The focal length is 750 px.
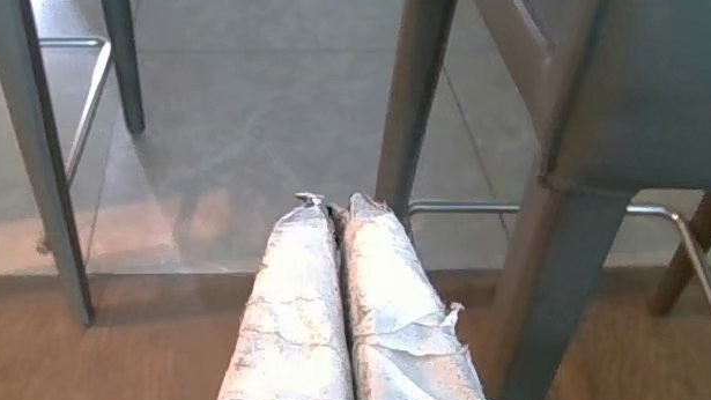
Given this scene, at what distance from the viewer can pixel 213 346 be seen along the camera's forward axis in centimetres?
91.0

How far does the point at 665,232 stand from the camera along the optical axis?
1150 mm

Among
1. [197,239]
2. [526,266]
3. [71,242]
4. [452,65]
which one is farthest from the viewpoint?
[452,65]

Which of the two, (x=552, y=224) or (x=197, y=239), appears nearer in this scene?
(x=552, y=224)

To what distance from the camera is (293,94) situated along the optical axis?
135.7 cm

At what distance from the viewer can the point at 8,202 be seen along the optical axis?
41.88 inches

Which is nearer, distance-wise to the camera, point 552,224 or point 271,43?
point 552,224

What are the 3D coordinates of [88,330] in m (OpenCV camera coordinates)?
(-0.338, 0.164, 0.905)

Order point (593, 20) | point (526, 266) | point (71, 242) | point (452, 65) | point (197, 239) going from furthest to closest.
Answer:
point (452, 65) > point (197, 239) > point (71, 242) > point (526, 266) > point (593, 20)

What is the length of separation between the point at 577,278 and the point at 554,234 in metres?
0.035

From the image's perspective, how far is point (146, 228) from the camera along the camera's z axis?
106.0 cm

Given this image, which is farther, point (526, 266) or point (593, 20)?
point (526, 266)

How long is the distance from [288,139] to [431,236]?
30.4 cm

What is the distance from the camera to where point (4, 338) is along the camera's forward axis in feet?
2.889

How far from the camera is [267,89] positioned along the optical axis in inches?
53.69

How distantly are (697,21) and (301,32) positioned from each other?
1275mm

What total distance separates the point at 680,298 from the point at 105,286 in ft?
2.510

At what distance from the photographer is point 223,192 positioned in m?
1.134

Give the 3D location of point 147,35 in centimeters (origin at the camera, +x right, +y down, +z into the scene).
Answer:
(-41.7, -32.8, 148.8)

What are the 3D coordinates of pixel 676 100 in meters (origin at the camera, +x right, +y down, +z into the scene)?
(0.130, -0.040, 0.327)

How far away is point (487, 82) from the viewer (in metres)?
1.439

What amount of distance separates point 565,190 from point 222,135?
0.951m

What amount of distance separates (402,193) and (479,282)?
26.1 cm
